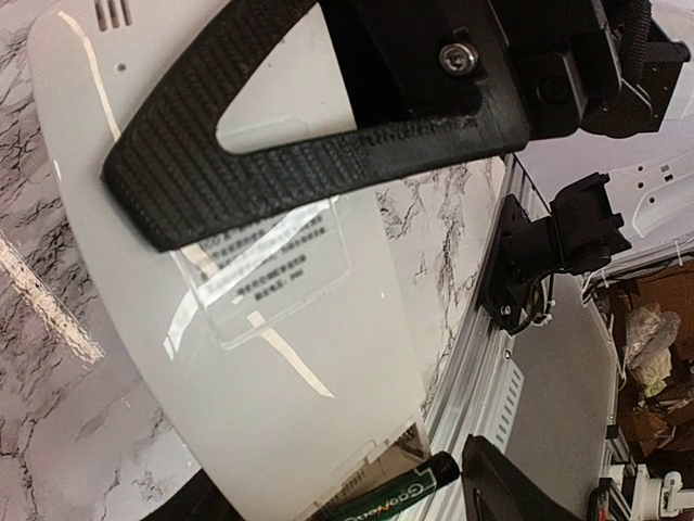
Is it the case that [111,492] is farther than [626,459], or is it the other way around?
[626,459]

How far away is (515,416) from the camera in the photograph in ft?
1.135

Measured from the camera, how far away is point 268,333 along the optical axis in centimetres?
5.9

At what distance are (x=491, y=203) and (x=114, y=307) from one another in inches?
17.67

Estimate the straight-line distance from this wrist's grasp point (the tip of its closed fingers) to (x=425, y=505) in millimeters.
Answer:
207

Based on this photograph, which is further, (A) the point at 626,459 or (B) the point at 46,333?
(A) the point at 626,459

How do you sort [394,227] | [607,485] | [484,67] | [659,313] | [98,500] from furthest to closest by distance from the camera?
[659,313]
[607,485]
[394,227]
[98,500]
[484,67]

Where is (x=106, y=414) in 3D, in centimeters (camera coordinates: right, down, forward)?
(-12.0, 7.1, 14.1)

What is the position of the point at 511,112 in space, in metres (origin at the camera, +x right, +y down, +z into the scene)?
(0.033, -0.032, 0.067)

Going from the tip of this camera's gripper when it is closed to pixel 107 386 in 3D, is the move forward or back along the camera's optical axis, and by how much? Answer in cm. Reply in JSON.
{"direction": "forward", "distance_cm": 5.3}

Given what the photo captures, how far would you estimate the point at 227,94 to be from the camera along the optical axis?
0.043m

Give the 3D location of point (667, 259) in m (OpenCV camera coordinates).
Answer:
(0.546, -0.014, 0.476)

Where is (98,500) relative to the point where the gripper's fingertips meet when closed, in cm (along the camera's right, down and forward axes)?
(-12.5, 6.0, 3.0)

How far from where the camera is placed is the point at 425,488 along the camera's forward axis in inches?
3.39

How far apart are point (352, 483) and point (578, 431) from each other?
1.768 feet

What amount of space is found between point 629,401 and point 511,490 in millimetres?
3019

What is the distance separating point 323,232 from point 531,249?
36.7 cm

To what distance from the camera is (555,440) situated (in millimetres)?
394

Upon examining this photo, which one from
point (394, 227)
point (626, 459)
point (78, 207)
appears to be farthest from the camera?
point (626, 459)

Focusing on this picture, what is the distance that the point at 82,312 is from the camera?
0.147 metres

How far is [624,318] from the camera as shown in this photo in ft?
5.038

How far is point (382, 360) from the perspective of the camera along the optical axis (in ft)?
0.254

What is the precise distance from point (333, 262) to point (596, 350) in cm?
70.8

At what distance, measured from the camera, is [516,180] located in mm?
516

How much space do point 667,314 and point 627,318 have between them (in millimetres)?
250

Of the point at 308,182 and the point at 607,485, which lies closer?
the point at 308,182

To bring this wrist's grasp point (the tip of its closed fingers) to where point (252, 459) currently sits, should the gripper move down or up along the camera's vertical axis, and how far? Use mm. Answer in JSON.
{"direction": "up", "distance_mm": 18}
